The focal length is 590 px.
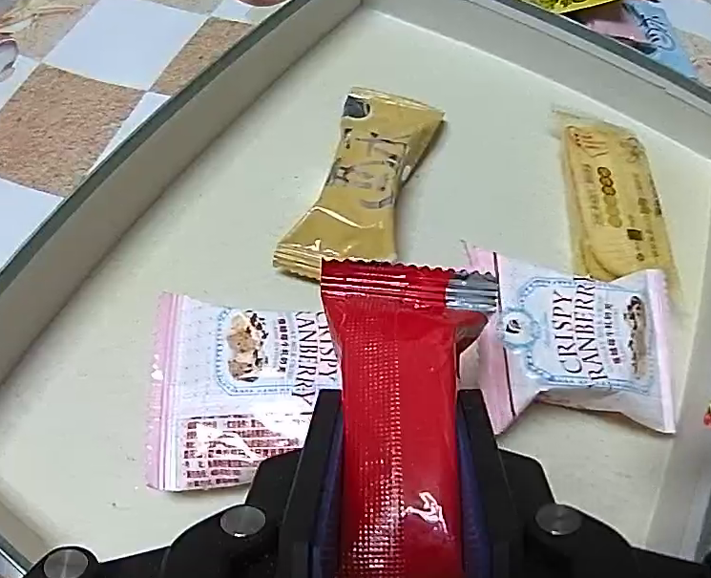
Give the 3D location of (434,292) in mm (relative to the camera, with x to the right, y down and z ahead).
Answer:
(18, 1, 131)

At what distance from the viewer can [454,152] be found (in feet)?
0.750

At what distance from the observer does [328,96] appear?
0.792 ft

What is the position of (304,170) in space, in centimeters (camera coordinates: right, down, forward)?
(-1.9, -4.4, 21.8)

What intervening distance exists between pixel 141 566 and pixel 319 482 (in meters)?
0.031

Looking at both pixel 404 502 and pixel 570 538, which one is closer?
pixel 570 538

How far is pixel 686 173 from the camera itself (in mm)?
240

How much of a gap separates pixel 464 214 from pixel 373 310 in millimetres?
99

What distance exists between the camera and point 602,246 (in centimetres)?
19.2

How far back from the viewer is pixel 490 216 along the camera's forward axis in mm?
213

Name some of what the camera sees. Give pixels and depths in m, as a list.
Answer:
- checkered table [107, 59]: 0.244 m

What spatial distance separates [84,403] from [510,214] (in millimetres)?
163

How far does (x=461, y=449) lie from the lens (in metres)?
0.100

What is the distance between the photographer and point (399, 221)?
0.207 meters

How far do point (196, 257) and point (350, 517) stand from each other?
0.121 m

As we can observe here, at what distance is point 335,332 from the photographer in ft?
0.405

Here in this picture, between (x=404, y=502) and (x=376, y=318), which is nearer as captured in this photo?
(x=404, y=502)

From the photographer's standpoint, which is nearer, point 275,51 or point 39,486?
point 39,486
